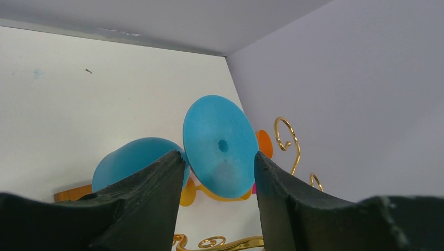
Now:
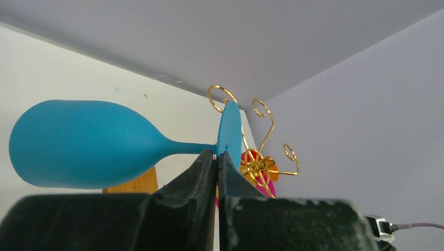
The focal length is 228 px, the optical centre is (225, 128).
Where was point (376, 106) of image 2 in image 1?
[384, 55]
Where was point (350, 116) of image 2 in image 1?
[351, 67]
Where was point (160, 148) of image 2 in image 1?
moved
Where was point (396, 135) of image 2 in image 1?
[402, 91]
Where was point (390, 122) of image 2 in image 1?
[398, 75]
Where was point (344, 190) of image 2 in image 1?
[336, 148]
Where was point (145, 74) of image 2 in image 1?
[80, 33]
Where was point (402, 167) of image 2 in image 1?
[401, 126]
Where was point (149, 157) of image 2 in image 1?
moved
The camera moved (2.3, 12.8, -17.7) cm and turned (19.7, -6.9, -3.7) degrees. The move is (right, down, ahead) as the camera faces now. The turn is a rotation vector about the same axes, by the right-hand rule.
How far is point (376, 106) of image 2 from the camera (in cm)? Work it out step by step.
Same point in image 1: (384, 55)
Lens distortion: small
Corrected for the turn = (384, 55) rotated by (-19.7, 6.9, 3.7) degrees = (423, 144)
Disparity in x = 423 - 376 = 47 px
Pixels from centre = 423 - 225 = 198 px
Depth = (focal length × move right - pixels from centre × move ahead) / disparity = (228 × 2.3 - 198 × (-17.7)) / 47 = (524.4 - (-3504.6)) / 47 = 4029 / 47 = 85.7 cm
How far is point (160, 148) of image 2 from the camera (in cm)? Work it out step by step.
Same point in image 1: it moved, so can't triangulate
Estimated depth ≈ 15.1 cm
